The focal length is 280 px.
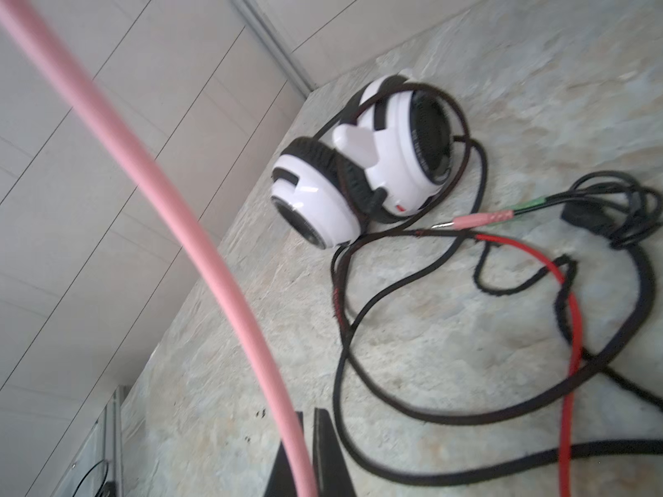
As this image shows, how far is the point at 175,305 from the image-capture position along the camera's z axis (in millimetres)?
566

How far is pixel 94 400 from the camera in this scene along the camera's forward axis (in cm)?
49.6

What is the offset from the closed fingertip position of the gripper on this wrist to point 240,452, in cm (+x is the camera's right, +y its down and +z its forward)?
(-7.5, 12.0, 15.0)

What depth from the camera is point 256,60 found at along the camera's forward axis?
612 millimetres

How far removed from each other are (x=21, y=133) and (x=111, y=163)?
116 millimetres

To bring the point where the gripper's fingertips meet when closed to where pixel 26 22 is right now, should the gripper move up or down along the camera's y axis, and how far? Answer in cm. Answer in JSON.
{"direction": "up", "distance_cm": 8.8}

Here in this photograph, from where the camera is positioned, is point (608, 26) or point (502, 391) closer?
point (502, 391)

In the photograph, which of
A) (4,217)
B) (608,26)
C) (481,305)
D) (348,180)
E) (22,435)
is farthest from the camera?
(22,435)

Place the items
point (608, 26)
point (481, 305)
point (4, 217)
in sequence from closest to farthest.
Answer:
point (481, 305) < point (608, 26) < point (4, 217)

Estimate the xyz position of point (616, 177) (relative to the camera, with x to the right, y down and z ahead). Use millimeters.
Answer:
(151, -35, 166)

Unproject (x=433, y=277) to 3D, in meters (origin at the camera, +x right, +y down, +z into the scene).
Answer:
(0.074, 0.022, 0.213)

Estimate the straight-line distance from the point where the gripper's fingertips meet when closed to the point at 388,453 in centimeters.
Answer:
10.9

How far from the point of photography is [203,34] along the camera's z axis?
54.6 centimetres

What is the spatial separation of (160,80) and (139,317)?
426 mm

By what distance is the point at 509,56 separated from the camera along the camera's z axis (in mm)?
283

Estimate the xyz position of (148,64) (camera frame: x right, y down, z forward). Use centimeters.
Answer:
(-33.2, -30.8, 49.9)

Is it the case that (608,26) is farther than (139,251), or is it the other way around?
(139,251)

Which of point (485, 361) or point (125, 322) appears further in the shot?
point (125, 322)

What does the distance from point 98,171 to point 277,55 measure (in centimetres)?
41.8

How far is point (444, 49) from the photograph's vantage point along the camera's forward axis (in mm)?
364

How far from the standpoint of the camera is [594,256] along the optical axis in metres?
0.162

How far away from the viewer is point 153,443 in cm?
33.8

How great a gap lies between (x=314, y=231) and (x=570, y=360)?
17.3cm

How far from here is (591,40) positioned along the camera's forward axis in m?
0.237

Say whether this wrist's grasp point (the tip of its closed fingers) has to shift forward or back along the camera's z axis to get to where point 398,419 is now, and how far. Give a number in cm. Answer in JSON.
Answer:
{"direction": "forward", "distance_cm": 8.5}

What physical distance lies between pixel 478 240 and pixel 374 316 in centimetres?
9.1

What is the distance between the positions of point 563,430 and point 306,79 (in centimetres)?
70.5
